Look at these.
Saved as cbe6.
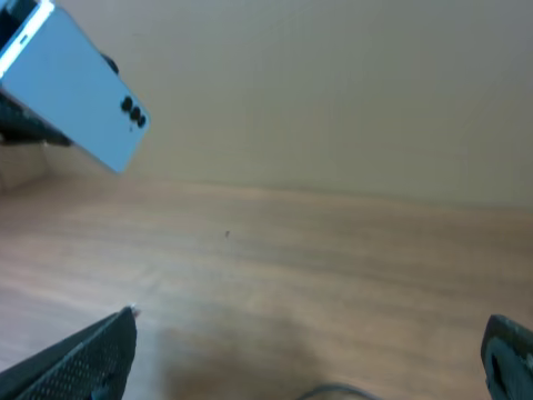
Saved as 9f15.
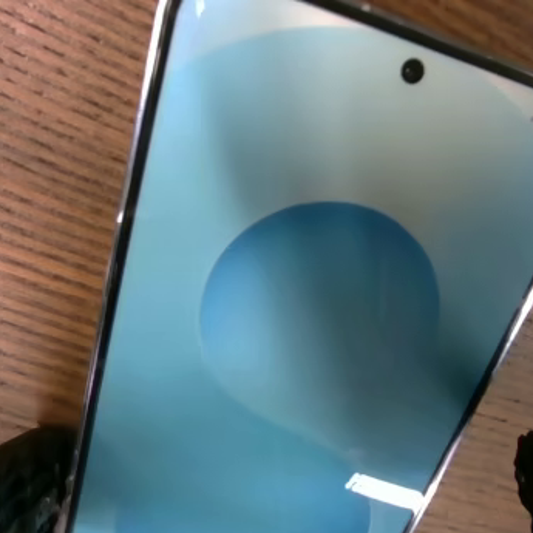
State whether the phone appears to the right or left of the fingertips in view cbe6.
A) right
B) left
B)
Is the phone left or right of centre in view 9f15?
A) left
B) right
B)
